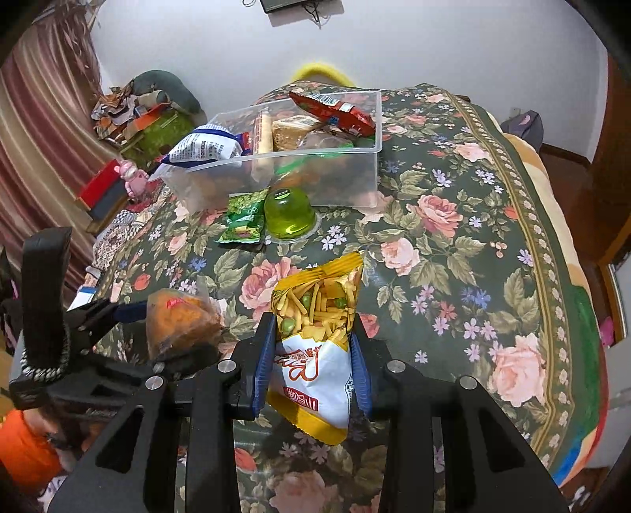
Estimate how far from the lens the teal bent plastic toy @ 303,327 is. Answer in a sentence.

I can't tell, because I don't see any teal bent plastic toy.

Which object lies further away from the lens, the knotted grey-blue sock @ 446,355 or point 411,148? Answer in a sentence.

The camera can't see the knotted grey-blue sock from here.

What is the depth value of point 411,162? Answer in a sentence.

The distance from the camera to point 411,162 is 0.256 m.

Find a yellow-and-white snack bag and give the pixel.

316,336

